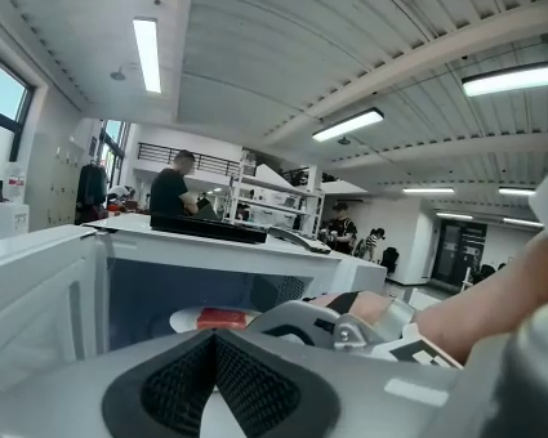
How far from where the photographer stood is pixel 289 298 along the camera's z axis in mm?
318

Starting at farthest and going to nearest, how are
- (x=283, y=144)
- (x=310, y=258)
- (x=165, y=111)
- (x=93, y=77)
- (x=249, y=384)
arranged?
(x=283, y=144) > (x=165, y=111) > (x=93, y=77) > (x=310, y=258) > (x=249, y=384)

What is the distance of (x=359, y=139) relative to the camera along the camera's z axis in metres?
3.29

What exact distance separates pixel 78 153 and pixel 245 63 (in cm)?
303.8

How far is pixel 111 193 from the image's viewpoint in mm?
2909

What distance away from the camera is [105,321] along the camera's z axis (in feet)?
0.50

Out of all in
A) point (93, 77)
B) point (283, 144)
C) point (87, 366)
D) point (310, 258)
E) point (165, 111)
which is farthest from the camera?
point (283, 144)

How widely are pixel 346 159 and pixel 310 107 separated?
5.826 ft

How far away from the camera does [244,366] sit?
0.240 ft

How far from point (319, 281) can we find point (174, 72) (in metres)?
2.60

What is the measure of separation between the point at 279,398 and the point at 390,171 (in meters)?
4.99

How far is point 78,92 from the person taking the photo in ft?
5.90

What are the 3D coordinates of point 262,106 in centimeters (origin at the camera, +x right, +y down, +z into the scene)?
(-10.2, -164.8, 270.0)

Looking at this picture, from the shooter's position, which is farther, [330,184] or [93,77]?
[330,184]

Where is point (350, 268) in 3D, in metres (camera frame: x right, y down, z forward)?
(0.113, 0.070, 0.284)

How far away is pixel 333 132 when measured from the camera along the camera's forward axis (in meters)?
2.62

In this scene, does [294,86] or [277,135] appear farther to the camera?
[277,135]

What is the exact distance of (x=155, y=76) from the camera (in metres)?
1.59

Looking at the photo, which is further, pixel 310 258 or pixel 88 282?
pixel 310 258

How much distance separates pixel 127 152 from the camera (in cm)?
355.0

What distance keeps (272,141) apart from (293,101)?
3.412ft

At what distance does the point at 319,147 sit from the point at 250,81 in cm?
192.3

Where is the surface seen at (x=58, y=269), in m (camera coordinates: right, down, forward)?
(-0.137, 0.031, 0.074)
